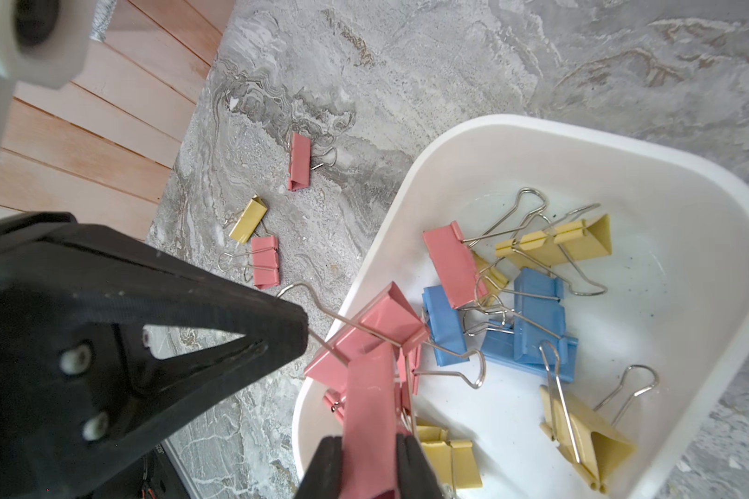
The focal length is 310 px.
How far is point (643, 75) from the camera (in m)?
0.19
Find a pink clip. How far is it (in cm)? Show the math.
Location: (451, 256)
Edge pixels: (439, 227), (470, 302)
Size in pixels = sqrt((470 - 439)**2 + (302 - 227)**2) = 81 px
Physical size ~ 5.0 cm
Depth = focal length * physical size / size in pixels = 310 * 5.0 / 81 = 19.1 cm
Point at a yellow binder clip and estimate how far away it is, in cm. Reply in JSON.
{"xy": [594, 445], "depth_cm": 14.7}
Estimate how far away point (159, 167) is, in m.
0.53
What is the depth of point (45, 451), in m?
0.08
